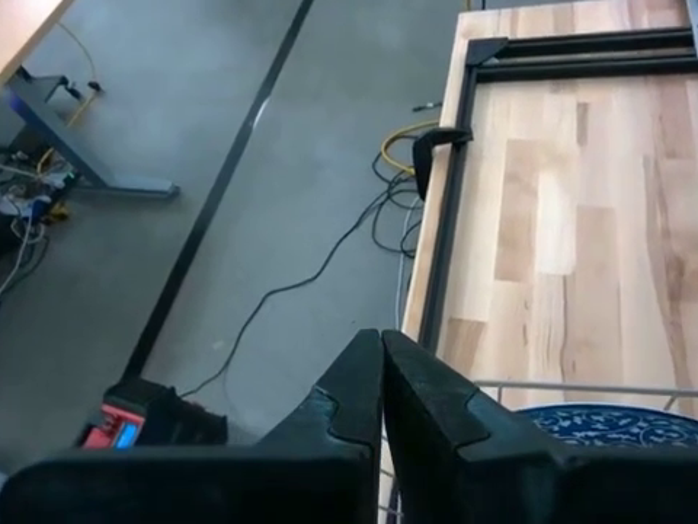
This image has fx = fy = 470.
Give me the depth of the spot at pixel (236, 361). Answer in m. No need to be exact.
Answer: The spot at pixel (236, 361) sits about 1.51 metres away.
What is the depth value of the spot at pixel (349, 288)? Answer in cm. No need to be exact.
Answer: It's roughly 156 centimetres from the lens.
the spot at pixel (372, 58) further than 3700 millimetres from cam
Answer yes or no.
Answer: No.
